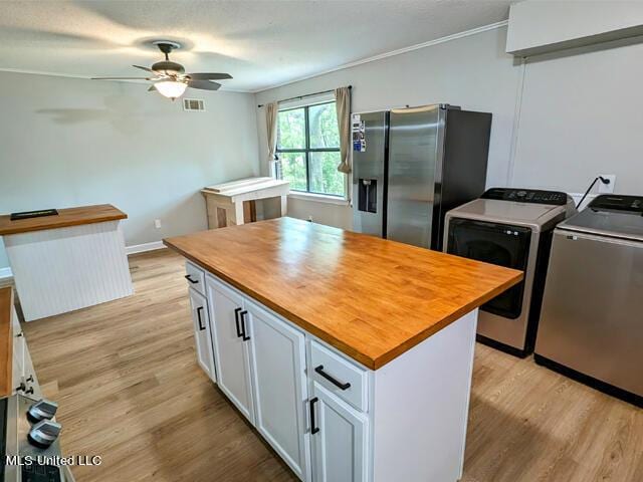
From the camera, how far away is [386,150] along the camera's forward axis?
298 centimetres

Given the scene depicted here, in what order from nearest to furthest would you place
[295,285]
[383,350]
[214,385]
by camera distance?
1. [383,350]
2. [295,285]
3. [214,385]

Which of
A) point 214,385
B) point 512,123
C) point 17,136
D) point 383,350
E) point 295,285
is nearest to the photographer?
point 383,350

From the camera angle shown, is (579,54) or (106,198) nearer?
(579,54)

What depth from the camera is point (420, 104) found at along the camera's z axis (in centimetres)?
345

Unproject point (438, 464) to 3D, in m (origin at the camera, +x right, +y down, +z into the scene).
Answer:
(0.46, 0.87, 1.35)

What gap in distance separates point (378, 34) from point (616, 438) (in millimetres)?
3169

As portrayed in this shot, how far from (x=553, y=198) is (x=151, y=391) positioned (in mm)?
3078

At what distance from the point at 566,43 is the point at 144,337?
3731 millimetres

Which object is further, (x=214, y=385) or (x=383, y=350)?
(x=214, y=385)

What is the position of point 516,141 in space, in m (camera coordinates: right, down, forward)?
(1.58, -0.81, 2.82)

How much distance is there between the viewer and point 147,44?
10.00 feet

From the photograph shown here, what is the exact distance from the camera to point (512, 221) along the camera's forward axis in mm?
2248

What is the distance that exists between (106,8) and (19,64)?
229cm

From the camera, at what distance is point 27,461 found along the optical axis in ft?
2.26

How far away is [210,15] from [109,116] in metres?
2.89

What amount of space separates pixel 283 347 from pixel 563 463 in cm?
144

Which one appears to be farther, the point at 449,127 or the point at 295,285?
the point at 449,127

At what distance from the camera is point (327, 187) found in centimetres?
493

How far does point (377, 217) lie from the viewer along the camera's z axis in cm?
322

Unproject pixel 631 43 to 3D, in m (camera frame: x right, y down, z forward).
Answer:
(1.96, -1.25, 2.20)

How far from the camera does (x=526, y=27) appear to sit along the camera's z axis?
2.39 metres

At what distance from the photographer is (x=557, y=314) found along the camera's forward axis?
215cm
